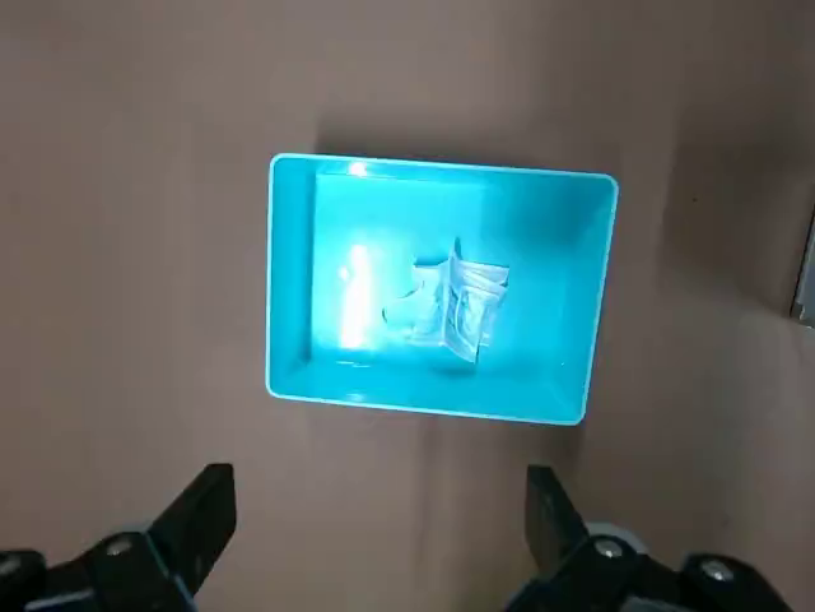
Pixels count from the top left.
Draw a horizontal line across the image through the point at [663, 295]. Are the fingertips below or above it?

In the image, the fingertips are below the point at [663, 295].

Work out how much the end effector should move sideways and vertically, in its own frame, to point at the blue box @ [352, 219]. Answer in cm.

To center the blue box @ [352, 219] on the tool axis, the gripper moves 6.5 cm left and 10.4 cm up.

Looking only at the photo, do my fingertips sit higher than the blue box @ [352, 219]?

No.

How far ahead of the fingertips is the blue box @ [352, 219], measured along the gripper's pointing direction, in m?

0.429 m in the pointing direction.

